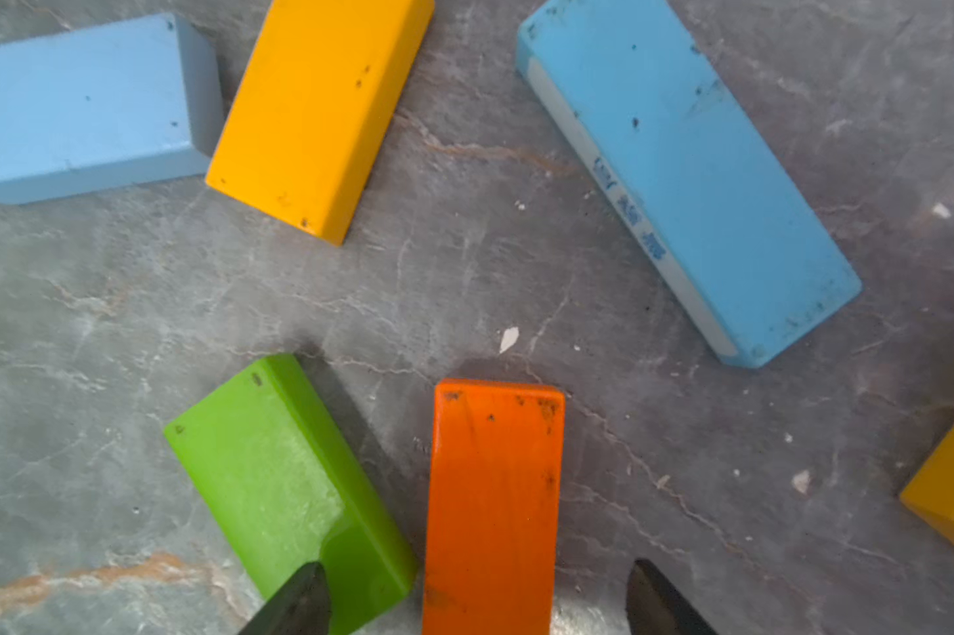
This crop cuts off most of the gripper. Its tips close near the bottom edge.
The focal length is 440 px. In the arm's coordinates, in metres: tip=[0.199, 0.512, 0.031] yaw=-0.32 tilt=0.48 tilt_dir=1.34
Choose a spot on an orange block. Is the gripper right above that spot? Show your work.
Orange block: pixel (497, 422)
Going straight down, the gripper lands at: (482, 591)
Gap right in the picture: about 0.003 m
Gap up in the picture: about 0.035 m
Picture right, in the arm's axes = (cos(yaw), sin(yaw)) = (cos(-0.32), sin(-0.32)) = (0.949, -0.315)
Picture up, in the arm's axes = (-sin(yaw), cos(yaw)) = (0.315, 0.949)
Move = gap right * picture right + gap up * picture up = 0.003 * (0.949, -0.315) + 0.035 * (0.315, 0.949) = (0.014, 0.032) m
Target = tip + move = (0.199, 0.512) + (0.014, 0.032) = (0.213, 0.544) m
Distance to move = sqrt(0.014^2 + 0.032^2) = 0.035 m
Lined up (within 0.02 m)? 0.035 >= 0.02, so no
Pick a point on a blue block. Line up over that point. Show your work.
Blue block: pixel (94, 108)
Going straight down, the gripper lands at: (482, 591)
Gap right in the picture: about -0.089 m
Gap up in the picture: about 0.100 m
Picture right, in the arm's axes = (cos(yaw), sin(yaw)) = (cos(-0.32), sin(-0.32)) = (0.949, -0.315)
Picture up, in the arm's axes = (-sin(yaw), cos(yaw)) = (0.315, 0.949)
Move = gap right * picture right + gap up * picture up = -0.089 * (0.949, -0.315) + 0.100 * (0.315, 0.949) = (-0.053, 0.123) m
Target = tip + move = (0.199, 0.512) + (-0.053, 0.123) = (0.146, 0.635) m
Distance to move = sqrt((-0.053)^2 + 0.123^2) = 0.134 m
Already lined up (within 0.02 m)? 0.134 >= 0.02, so no
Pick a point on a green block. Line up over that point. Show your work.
Green block: pixel (260, 447)
Going straight down, the gripper lands at: (482, 591)
Gap right in the picture: about -0.051 m
Gap up in the picture: about 0.029 m
Picture right, in the arm's axes = (cos(yaw), sin(yaw)) = (cos(-0.32), sin(-0.32)) = (0.949, -0.315)
Picture up, in the arm's axes = (-sin(yaw), cos(yaw)) = (0.315, 0.949)
Move = gap right * picture right + gap up * picture up = -0.051 * (0.949, -0.315) + 0.029 * (0.315, 0.949) = (-0.039, 0.044) m
Target = tip + move = (0.199, 0.512) + (-0.039, 0.044) = (0.160, 0.556) m
Distance to move = sqrt((-0.039)^2 + 0.044^2) = 0.059 m
Already lined up (within 0.02 m)? 0.059 >= 0.02, so no
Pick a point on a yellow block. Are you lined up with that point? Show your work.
Yellow block: pixel (348, 16)
Going straight down, the gripper lands at: (482, 591)
Gap right in the picture: about -0.030 m
Gap up in the picture: about 0.119 m
Picture right, in the arm's axes = (cos(yaw), sin(yaw)) = (cos(-0.32), sin(-0.32)) = (0.949, -0.315)
Picture up, in the arm's axes = (-sin(yaw), cos(yaw)) = (0.315, 0.949)
Move = gap right * picture right + gap up * picture up = -0.030 * (0.949, -0.315) + 0.119 * (0.315, 0.949) = (0.009, 0.122) m
Target = tip + move = (0.199, 0.512) + (0.009, 0.122) = (0.208, 0.634) m
Distance to move = sqrt(0.009^2 + 0.122^2) = 0.122 m
Lined up (within 0.02 m)? 0.122 >= 0.02, so no
